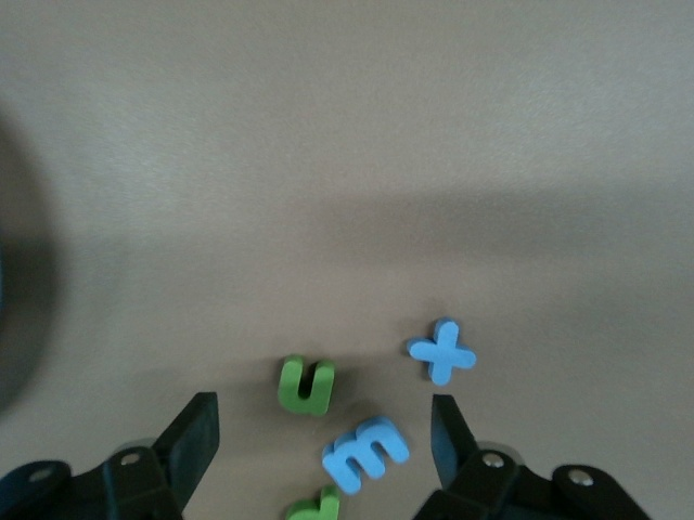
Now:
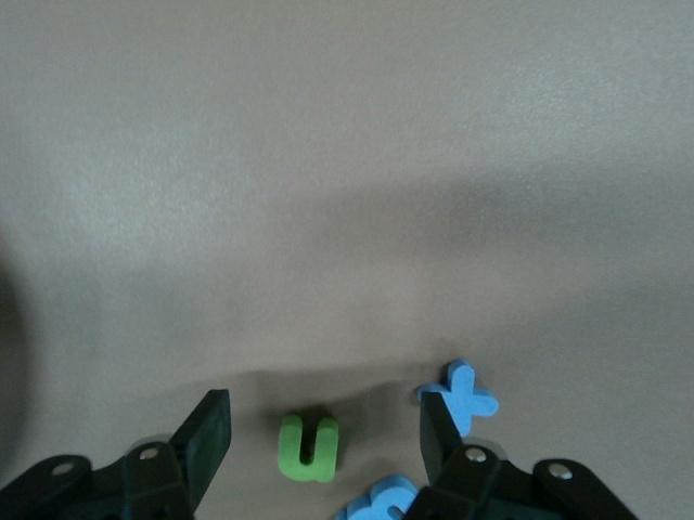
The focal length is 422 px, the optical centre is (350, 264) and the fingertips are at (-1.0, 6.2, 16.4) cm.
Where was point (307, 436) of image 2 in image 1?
[306, 373]
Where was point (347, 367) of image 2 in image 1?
[345, 325]
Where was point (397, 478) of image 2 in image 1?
[382, 418]
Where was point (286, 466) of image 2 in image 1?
[285, 399]
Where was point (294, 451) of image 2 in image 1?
[294, 386]
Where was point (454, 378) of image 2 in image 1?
[440, 333]
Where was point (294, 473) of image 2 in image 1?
[291, 406]
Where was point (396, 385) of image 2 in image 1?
[388, 337]
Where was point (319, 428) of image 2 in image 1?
[317, 368]
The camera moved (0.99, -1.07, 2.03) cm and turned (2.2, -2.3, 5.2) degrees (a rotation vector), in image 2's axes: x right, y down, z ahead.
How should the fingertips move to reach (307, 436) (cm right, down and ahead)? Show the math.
Match in image 1: (306, 373)
Lens distortion: small
With the camera's turn undone = (306, 373) rotated by (-2.2, 2.3, -5.2) degrees = (334, 393)
Shift in y = 393 - 436 = -43 px
Pixels from centre = 393 - 264 = 129 px
Depth = (focal length · move down - pixels from centre · move ahead) / shift = (422 · (-1.07) - 129 · 2.03) / (-43) = (-451.54 - 261.87) / (-43) = -713.41 / (-43) = 16.6 cm
Right of the camera = (x - centre x) · depth / focal length = (307 - 350) · 16.6 / 422 = -1.7 cm
Down from the camera = (y - centre y) · depth / focal length = (436 - 264) · 16.6 / 422 = 6.8 cm
Offset = (right, down, depth) - fingertips = (-1.7, 6.8, 16.6) - (-1.0, 6.2, 16.4) = (-0.7, 0.6, 0.2) cm
Between the fingers? yes
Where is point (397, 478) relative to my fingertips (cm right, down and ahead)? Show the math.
Match in image 1: (382, 418)
Lens distortion: small
With the camera's turn undone = (382, 418) rotated by (-2.2, 2.3, -5.2) degrees = (415, 433)
Shift in y = 433 - 478 = -45 px
Pixels from centre = 433 - 264 = 169 px
Depth = (focal length · move down - pixels from centre · move ahead) / shift = (422 · (-1.07) - 169 · 2.03) / (-45) = (-451.54 - 343.07) / (-45) = -794.61 / (-45) = 17.7 cm
Right of the camera = (x - centre x) · depth / focal length = (397 - 350) · 17.7 / 422 = 2.0 cm
Down from the camera = (y - centre y) · depth / focal length = (478 - 264) · 17.7 / 422 = 9.0 cm
Offset = (right, down, depth) - fingertips = (2.0, 9.0, 17.7) - (-1.0, 6.2, 16.4) = (3.0, 2.8, 1.3) cm
Between the fingers? no
